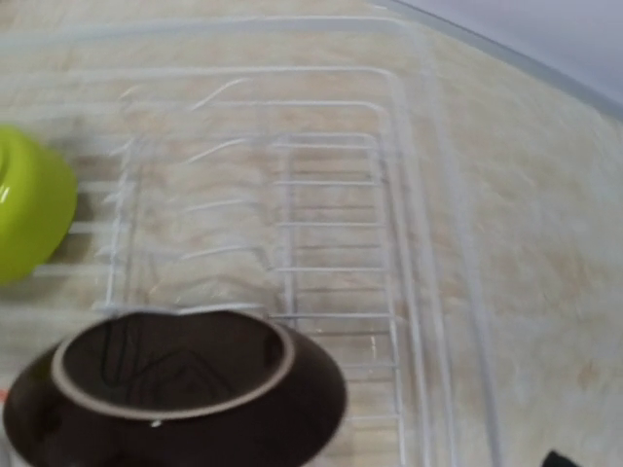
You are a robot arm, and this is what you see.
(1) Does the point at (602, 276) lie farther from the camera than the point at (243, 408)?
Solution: Yep.
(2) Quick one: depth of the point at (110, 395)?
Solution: It's about 18.4 centimeters away.
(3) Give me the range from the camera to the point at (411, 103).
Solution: The point at (411, 103) sits about 39.3 centimeters away.
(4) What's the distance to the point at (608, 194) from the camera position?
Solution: Approximately 36.7 centimeters.
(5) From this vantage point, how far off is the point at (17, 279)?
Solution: 28.5 centimeters from the camera.
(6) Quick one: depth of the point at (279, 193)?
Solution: Looks like 35.2 centimeters.
